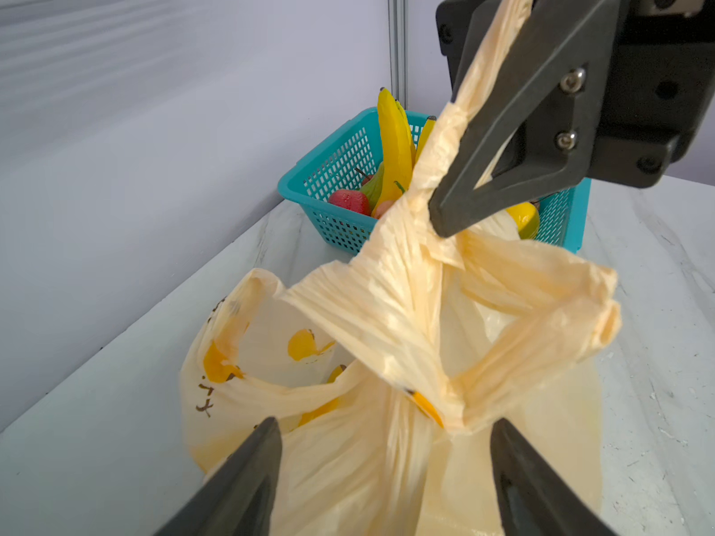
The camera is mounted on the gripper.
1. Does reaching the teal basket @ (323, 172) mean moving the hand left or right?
left
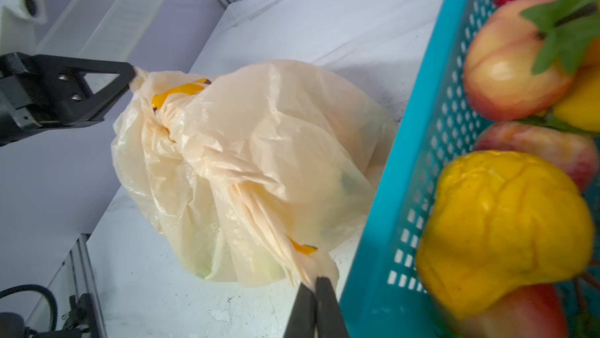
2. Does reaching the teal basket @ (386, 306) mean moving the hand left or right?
right
